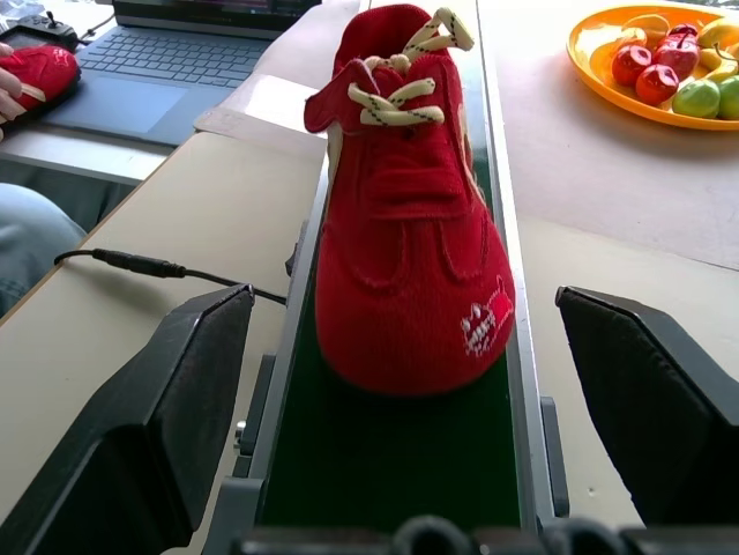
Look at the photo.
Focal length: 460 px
Input: Which one's further back, the spot at (607, 190) or the spot at (564, 120)?
A. the spot at (564, 120)
B. the spot at (607, 190)
Output: A. the spot at (564, 120)
Input: Which one's further back, the spot at (507, 81) or the spot at (234, 195)?
A. the spot at (234, 195)
B. the spot at (507, 81)
Output: B. the spot at (507, 81)
Input: Which one's further back, the spot at (291, 130) or the spot at (24, 387)?
A. the spot at (24, 387)
B. the spot at (291, 130)
Output: B. the spot at (291, 130)
Input: The spot at (569, 199) — depth?
A. 8.5 inches
B. 12.2 inches
Output: B. 12.2 inches
